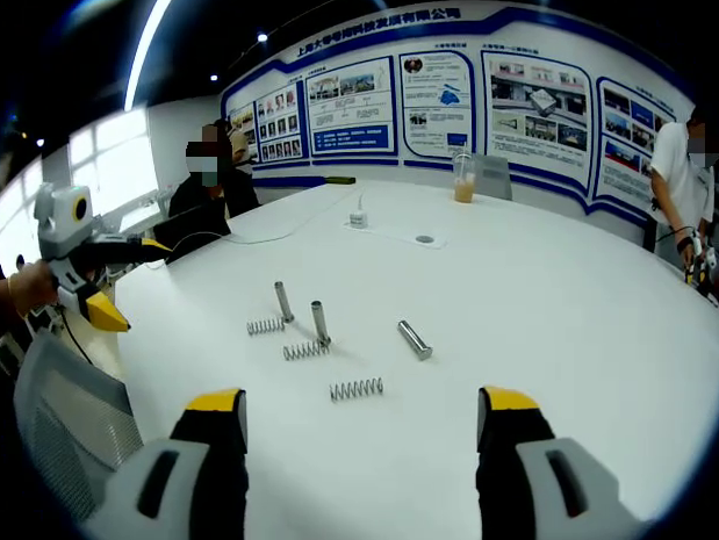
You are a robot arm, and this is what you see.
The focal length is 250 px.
shallower of the surface at (423,112) and the springs seen at (357,390) - the springs seen at (357,390)
the surface at (407,469) range from camera - 14.6 centimetres
distance camera to the surface at (339,245) - 51.9 centimetres
the springs seen at (357,390) distance from the surface at (407,469) - 9.4 centimetres
distance camera to the surface at (285,114) - 270.2 centimetres
the surface at (349,67) depth - 193.1 centimetres
depth to the surface at (165,322) - 31.7 centimetres
